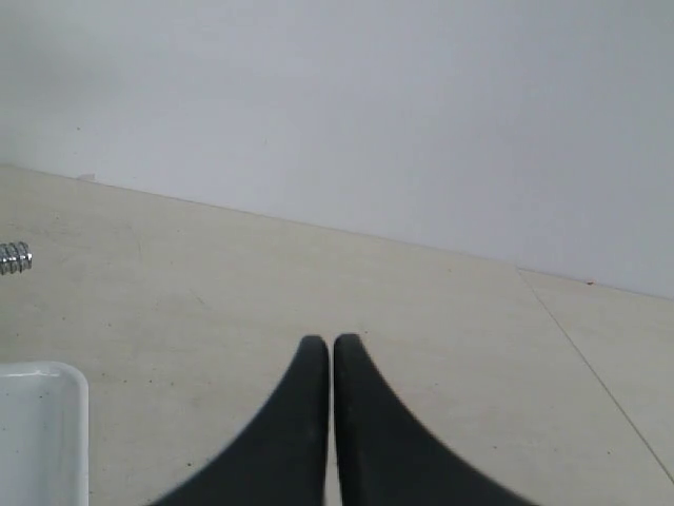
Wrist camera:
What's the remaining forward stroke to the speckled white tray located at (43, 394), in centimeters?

roughly 19.5 centimeters

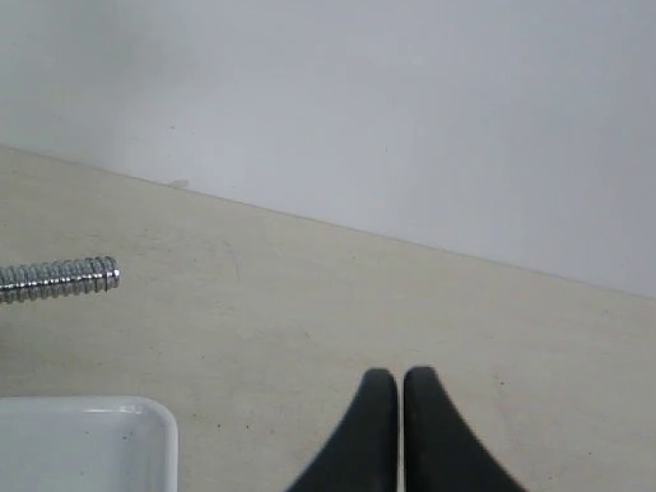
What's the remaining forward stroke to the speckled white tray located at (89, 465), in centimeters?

roughly 18.1 centimeters

